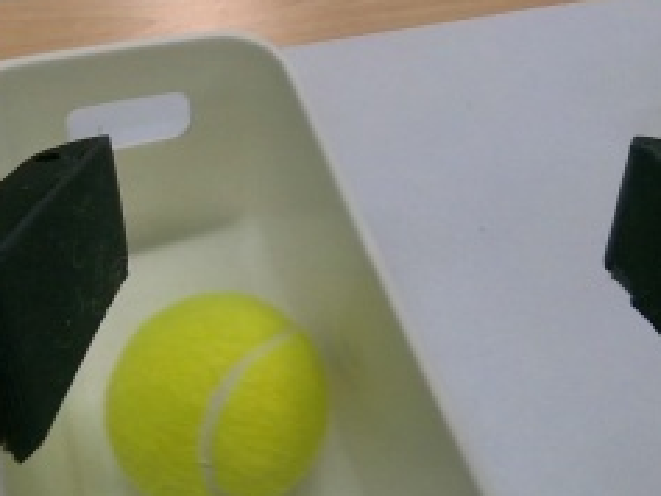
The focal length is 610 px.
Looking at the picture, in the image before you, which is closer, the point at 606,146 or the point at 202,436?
the point at 202,436

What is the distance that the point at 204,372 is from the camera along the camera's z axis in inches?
6.48

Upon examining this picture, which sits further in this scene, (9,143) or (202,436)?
(9,143)

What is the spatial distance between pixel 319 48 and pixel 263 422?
0.23m

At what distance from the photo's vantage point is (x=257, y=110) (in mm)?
210

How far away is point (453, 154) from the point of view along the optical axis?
0.31 metres

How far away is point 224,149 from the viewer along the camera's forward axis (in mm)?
230

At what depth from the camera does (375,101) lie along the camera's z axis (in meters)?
0.32

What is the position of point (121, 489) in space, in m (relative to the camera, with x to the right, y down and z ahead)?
(-0.071, 0.081, 0.207)

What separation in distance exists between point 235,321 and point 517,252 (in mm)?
155

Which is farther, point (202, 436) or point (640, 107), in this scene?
point (640, 107)

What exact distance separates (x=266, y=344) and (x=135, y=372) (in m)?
0.04

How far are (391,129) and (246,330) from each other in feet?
0.55

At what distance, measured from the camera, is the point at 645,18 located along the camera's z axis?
0.40m

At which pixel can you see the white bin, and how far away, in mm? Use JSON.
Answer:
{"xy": [352, 210], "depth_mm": 161}

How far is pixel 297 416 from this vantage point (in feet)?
0.57

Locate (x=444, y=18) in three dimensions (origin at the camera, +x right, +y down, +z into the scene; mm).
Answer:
(77, -156, 403)

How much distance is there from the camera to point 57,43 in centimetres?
34.0
